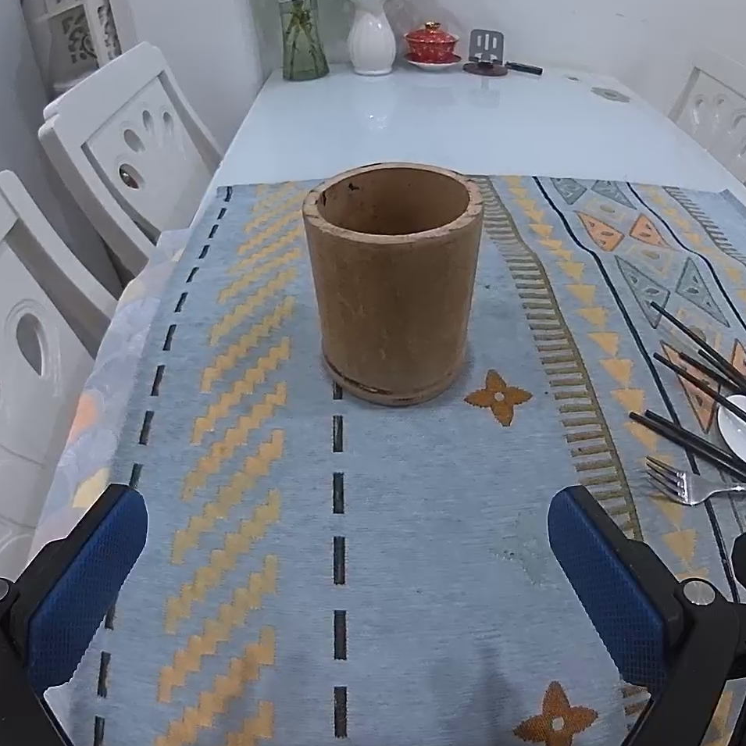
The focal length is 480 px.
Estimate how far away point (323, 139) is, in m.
0.621
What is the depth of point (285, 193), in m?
0.512
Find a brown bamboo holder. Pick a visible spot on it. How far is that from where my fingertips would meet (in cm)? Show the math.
Where the fingertips would meet: at (344, 475), depth ≈ 13.1 cm
Brown bamboo holder: at (412, 260), depth ≈ 22.1 cm
Ahead = object depth - fingertip depth = 22.1 - 13.1 = 9.0 cm
Right of the fingertips ≈ 3.2 cm
Down from the fingertips ≈ -7.7 cm
Total distance = sqrt(ahead^2 + right^2 + down^2) = sqrt(9.0^2 + 3.2^2 + (-7.7)^2) = 12.3 cm
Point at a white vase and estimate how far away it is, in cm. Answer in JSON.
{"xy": [373, 45], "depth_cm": 79.0}
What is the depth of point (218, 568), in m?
0.235
